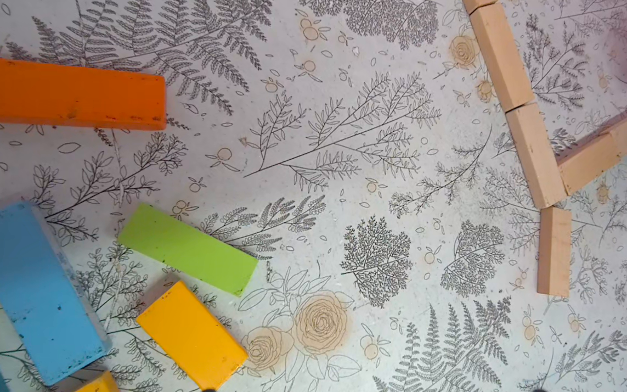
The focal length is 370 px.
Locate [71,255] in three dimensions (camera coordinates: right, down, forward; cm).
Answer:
(-13.2, 3.1, 23.4)

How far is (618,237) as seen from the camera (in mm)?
334

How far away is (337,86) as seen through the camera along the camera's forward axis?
279 mm

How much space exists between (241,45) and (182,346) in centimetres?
18.3

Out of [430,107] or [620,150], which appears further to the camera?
[620,150]

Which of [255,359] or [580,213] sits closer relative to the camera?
[255,359]

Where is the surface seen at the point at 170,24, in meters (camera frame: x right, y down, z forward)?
(-0.089, -0.104, 0.258)

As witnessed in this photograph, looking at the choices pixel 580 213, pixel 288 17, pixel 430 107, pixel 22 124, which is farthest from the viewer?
pixel 580 213

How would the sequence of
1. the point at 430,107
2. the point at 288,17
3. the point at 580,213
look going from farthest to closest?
the point at 580,213, the point at 430,107, the point at 288,17

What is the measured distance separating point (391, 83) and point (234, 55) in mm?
118

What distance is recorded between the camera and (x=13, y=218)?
0.219 m

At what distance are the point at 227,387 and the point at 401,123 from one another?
21.2 centimetres

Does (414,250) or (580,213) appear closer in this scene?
(414,250)

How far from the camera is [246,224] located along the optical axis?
0.255m

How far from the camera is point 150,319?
0.226 meters

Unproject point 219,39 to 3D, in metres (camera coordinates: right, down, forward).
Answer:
(-0.060, -0.099, 0.264)

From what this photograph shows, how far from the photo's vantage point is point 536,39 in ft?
1.094

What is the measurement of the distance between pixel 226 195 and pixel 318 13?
5.72 inches

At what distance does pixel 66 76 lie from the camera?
231mm

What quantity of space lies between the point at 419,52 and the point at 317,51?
89mm

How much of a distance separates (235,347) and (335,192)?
0.374ft

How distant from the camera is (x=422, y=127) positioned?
0.293 metres

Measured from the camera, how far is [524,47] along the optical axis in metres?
0.328
